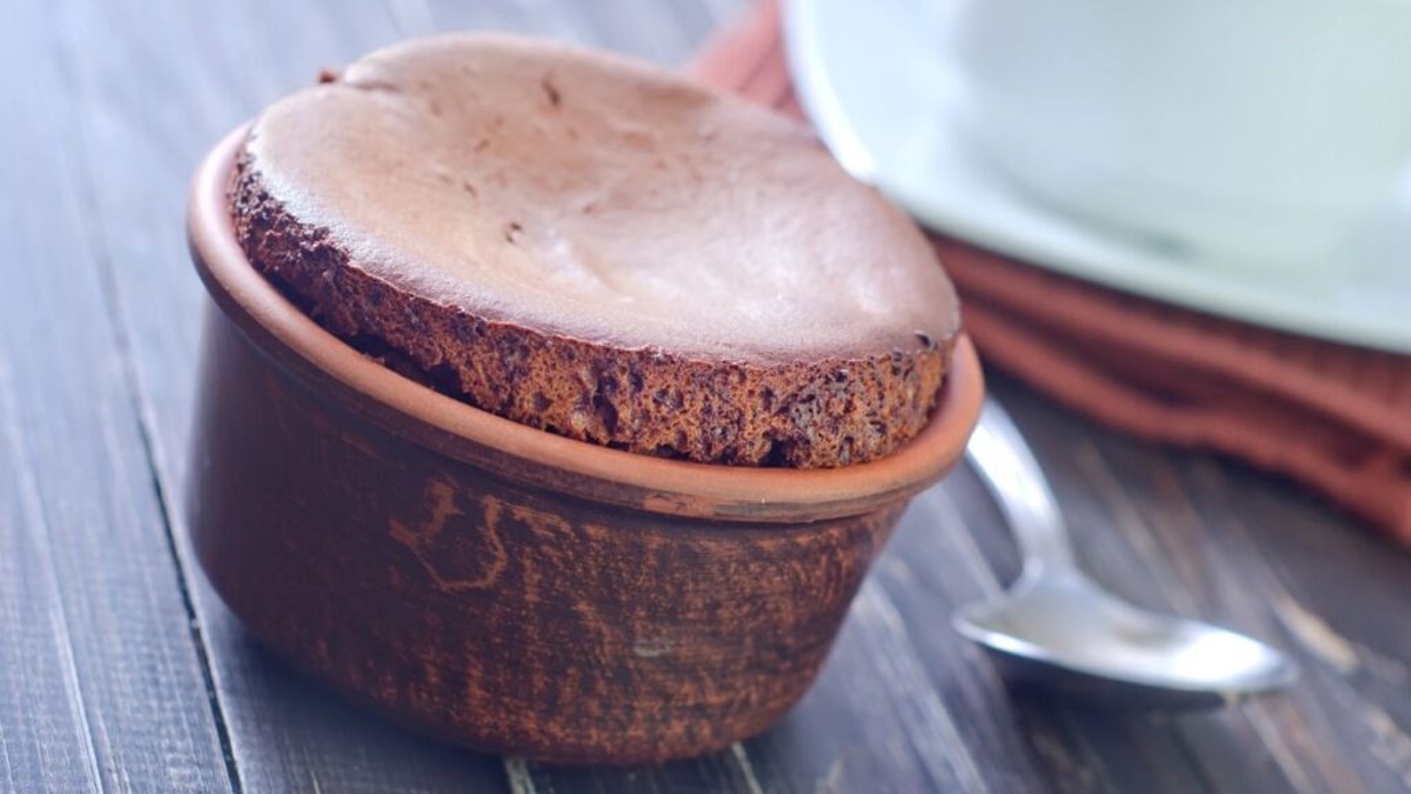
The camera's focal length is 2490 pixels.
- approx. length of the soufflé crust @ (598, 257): 8.3 centimeters.
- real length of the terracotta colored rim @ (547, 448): 7.8 centimeters.
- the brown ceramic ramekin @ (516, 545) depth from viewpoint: 26.1 centimeters.
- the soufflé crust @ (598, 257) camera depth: 28.8 centimeters.
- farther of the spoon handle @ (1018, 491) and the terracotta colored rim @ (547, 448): The spoon handle.
